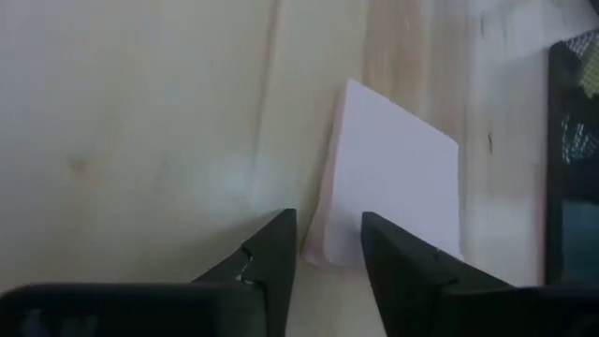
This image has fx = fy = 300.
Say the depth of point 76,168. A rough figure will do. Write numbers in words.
Eight centimetres.
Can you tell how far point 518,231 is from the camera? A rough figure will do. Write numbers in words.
Eighteen centimetres.
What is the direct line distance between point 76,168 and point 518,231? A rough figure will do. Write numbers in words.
Twenty-two centimetres.
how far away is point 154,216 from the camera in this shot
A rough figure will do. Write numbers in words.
Eight centimetres.
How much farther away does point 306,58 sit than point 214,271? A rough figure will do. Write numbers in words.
Five centimetres.
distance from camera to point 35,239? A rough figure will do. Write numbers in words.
Seven centimetres.
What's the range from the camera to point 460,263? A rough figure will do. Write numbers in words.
Seven centimetres.
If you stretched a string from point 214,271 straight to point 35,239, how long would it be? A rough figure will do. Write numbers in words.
Five centimetres.
